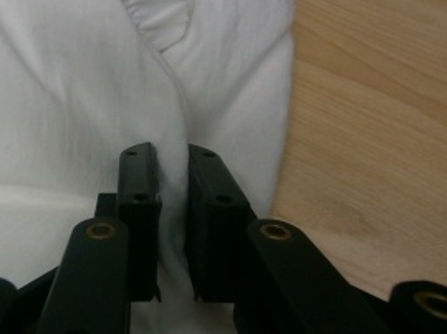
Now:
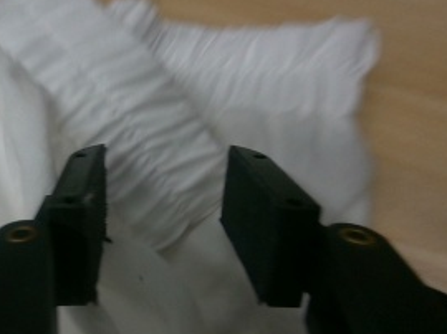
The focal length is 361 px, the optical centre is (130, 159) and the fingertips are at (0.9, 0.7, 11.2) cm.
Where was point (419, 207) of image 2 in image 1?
[306, 182]
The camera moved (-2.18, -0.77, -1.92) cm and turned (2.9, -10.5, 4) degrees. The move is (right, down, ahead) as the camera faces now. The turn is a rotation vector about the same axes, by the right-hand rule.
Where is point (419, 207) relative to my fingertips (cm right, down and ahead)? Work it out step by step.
Same point in image 1: (306, 182)
Lens distortion: small, but the point shifts too little to triangulate reliably
Estimated depth ≈ 12.2 cm
Right of the camera = (x − centre x) × depth / focal length = (419 − 130) × 12.2 / 361 = 9.8 cm
Down from the camera = (y − centre y) × depth / focal length = (207 − 159) × 12.2 / 361 = 1.6 cm
Offset = (right, down, depth) − fingertips = (9.8, 1.6, 12.2) − (0.9, 0.7, 11.2) = (8.9, 0.9, 1.0) cm
Between the fingers? no
